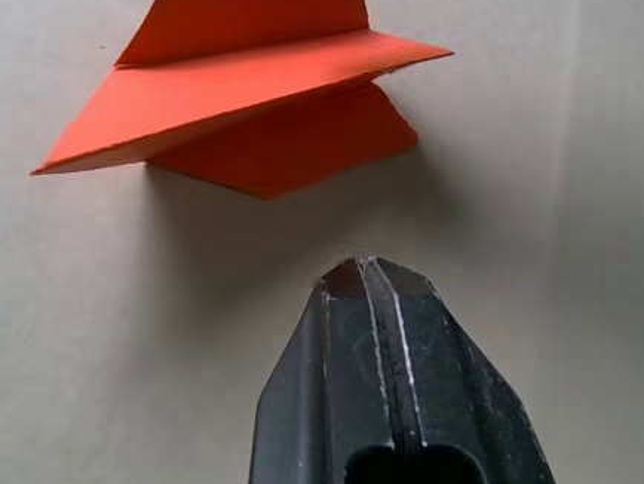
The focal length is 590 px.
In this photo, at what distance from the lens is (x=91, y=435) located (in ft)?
0.430

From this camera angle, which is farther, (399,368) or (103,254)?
(103,254)

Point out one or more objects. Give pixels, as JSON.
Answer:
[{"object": "paper airplane", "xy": [248, 92]}]

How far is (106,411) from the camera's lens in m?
0.135

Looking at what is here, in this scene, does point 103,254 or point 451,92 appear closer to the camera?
point 103,254

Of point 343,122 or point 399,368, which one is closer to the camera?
point 399,368

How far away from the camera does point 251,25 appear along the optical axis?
18.7 centimetres

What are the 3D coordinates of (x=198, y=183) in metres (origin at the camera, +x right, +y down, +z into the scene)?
(-0.038, -0.018, 0.179)

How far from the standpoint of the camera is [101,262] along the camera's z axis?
0.155m

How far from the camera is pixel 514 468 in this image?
0.198ft

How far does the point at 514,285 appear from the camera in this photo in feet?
0.635

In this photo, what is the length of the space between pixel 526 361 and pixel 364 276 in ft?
0.382

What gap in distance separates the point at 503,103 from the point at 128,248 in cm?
16.1

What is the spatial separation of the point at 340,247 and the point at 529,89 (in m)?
0.125

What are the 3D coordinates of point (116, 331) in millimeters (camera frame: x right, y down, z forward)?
(-51, 22, 146)

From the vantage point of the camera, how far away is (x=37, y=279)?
14.7 cm

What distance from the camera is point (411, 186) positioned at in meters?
0.205

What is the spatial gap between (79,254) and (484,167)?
14.4cm
